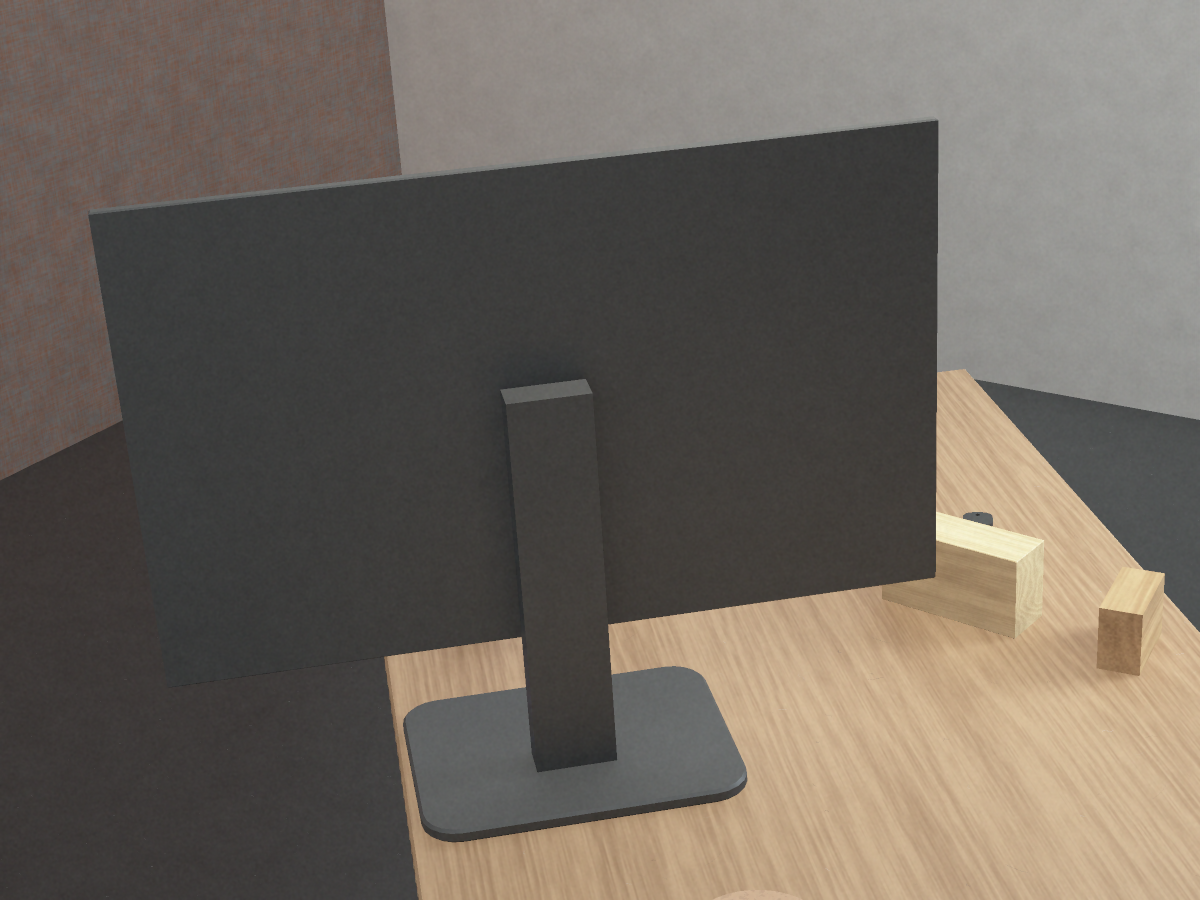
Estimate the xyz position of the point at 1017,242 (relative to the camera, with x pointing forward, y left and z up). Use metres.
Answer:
(4.122, -0.826, 0.410)

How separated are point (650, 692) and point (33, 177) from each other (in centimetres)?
288.9

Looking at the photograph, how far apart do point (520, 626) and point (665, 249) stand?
10.81 inches

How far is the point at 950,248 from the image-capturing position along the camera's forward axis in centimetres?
421.3

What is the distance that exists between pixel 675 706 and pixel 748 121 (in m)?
3.039

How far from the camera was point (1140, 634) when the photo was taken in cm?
147.8

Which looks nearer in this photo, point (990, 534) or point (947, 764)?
point (947, 764)

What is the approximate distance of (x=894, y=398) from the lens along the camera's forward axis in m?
1.374

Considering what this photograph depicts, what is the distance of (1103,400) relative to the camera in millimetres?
4145

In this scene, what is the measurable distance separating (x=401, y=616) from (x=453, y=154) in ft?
11.787

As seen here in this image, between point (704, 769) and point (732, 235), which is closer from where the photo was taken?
point (732, 235)

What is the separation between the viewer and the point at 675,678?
1508mm

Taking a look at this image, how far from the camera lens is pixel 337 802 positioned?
300.7 centimetres

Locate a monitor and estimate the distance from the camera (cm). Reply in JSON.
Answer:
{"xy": [532, 434], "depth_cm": 130.7}

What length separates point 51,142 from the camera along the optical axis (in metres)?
4.074

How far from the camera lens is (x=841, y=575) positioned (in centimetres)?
142.0

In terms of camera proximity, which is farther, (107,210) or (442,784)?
(442,784)

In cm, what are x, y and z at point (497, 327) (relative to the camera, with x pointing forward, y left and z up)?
(130.3, 6.4, 7.7)
